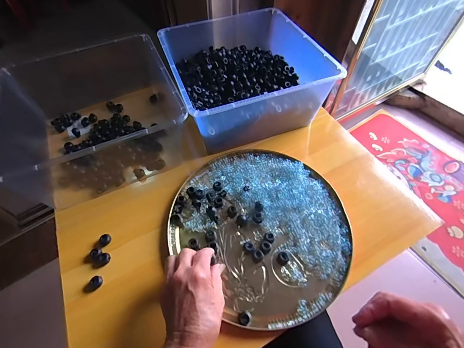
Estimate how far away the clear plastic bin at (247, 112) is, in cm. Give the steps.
Edge pixels: (187, 112), (342, 66)
True size ≈ 36.7 cm
Size in pixels = √((342 - 187)² + (112 - 66)²) = 162 px
Focal length ≈ 260 px
Depth = focal length · true size / size in pixels = 260 · 36.7 / 162 = 58.9 cm
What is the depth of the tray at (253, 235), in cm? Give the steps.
Edge pixels: (166, 239), (352, 239)
True size ≈ 31.9 cm
Size in pixels = 352 - 166 = 186 px
Depth = focal length · true size / size in pixels = 260 · 31.9 / 186 = 44.6 cm
